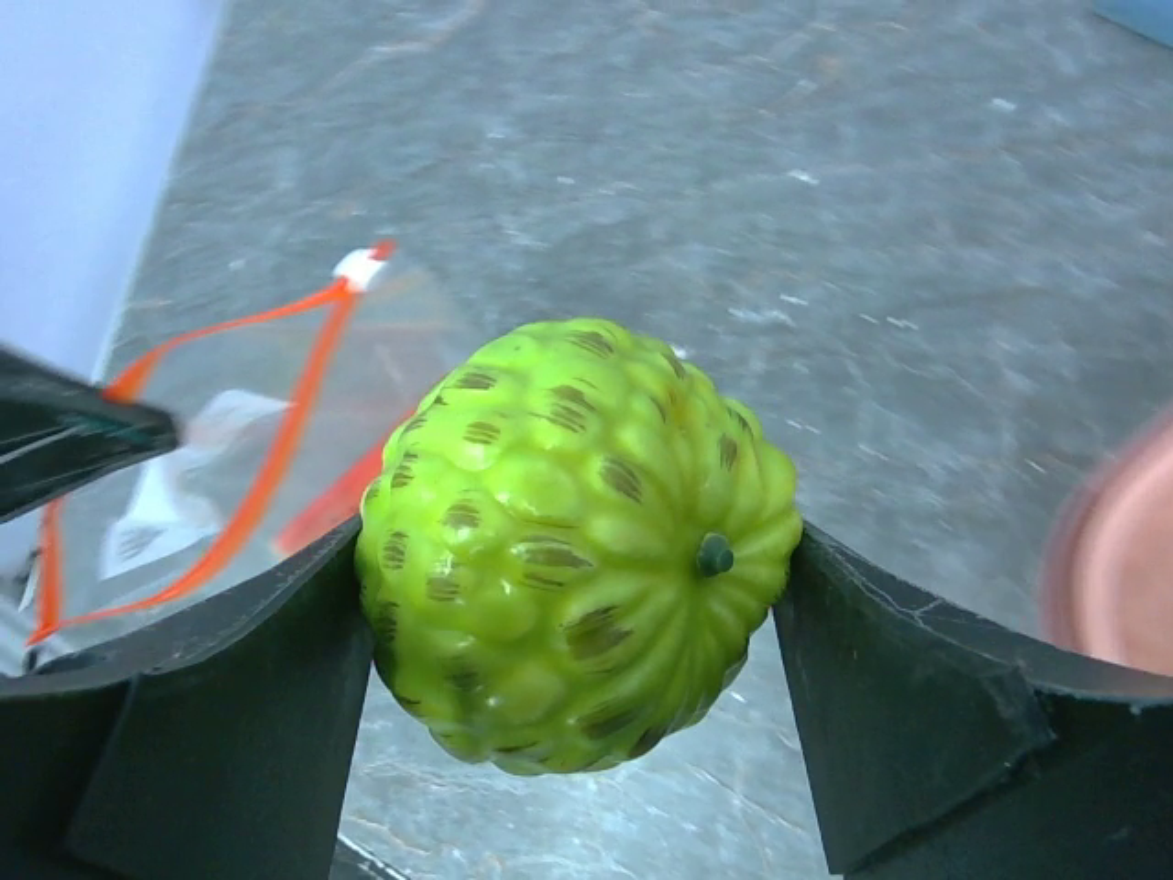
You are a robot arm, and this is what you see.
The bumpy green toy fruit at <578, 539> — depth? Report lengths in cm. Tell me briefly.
The range from the camera to the bumpy green toy fruit at <578, 539> is 9.6cm.
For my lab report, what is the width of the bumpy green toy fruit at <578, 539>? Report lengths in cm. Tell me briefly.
For the bumpy green toy fruit at <578, 539>, the width is 6.7cm.
